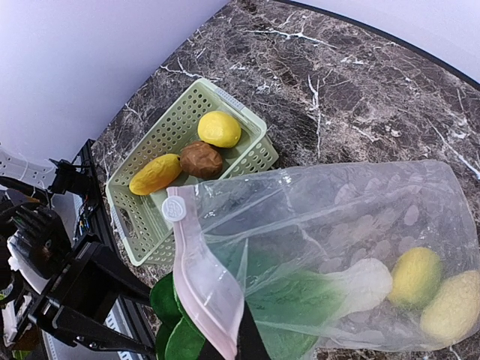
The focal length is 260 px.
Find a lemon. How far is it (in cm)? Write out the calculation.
Position in the image: (219, 129)
Endpoints: (214, 145), (225, 113)
Apparent span = √((225 − 214)² + (145 − 113)²) = 34 px
Real span ≈ 5.7 cm
Distance = focal length × real span / apparent span = 260 × 5.7 / 34 = 43.6 cm
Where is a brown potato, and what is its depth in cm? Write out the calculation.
Position in the image: (200, 160)
Endpoints: (181, 152), (222, 167)
Apparent span = √((222 − 181)² + (167 − 152)²) = 44 px
Real span ≈ 7.6 cm
Distance = focal length × real span / apparent span = 260 × 7.6 / 44 = 44.9 cm
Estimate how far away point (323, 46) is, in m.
0.444
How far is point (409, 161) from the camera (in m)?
0.297
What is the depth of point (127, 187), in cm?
51.0
